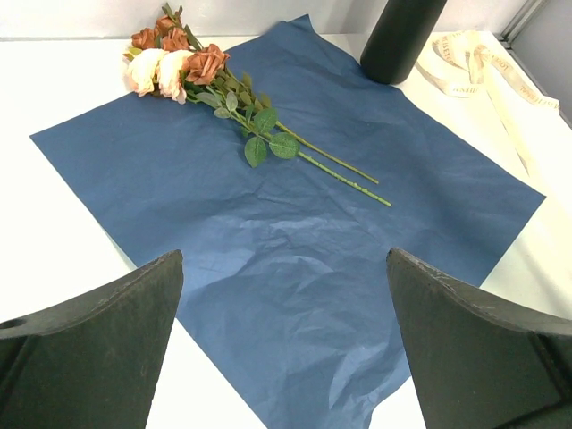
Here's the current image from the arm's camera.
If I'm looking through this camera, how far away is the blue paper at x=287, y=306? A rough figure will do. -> ~42 centimetres
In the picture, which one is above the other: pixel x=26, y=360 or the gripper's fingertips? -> The gripper's fingertips
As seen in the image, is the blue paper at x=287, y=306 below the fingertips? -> Yes
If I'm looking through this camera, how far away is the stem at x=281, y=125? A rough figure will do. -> ~54 centimetres
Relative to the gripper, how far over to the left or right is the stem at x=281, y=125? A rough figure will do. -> Left by 1 centimetre
